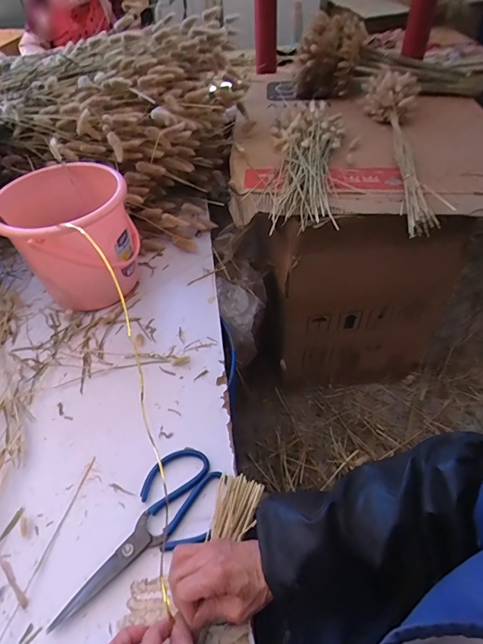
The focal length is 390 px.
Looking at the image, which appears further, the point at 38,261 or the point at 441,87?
the point at 441,87

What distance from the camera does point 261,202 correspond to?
71.0 centimetres

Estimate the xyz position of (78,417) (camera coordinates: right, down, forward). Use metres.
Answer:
(-0.236, 0.139, 0.566)

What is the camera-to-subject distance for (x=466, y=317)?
113.1cm

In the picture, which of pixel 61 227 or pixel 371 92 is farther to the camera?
pixel 371 92

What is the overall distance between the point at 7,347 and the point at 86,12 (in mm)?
1523

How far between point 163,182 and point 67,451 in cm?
57.3

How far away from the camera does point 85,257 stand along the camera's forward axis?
23.91 inches

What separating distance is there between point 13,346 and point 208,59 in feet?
2.23

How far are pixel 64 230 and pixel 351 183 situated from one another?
49.3 cm

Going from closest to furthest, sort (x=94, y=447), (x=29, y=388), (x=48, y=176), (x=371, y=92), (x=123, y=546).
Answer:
(x=123, y=546)
(x=94, y=447)
(x=29, y=388)
(x=48, y=176)
(x=371, y=92)

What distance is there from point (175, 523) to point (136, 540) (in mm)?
46

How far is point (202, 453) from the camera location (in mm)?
512

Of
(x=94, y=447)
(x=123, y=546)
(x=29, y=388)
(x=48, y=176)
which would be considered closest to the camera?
(x=123, y=546)

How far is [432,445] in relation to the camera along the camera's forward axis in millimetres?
386

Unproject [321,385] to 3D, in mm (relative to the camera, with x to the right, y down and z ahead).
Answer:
(216, 170, 1055)

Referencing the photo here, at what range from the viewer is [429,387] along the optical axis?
103.3cm

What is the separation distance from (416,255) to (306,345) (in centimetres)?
31.3

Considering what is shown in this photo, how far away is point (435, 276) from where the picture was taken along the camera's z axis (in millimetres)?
912

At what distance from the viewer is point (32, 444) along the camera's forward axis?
538 mm

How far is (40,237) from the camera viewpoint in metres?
0.57

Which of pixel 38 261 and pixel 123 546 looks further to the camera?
pixel 38 261

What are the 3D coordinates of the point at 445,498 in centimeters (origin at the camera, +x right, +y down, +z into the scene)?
(17.8, 15.4, 34.0)
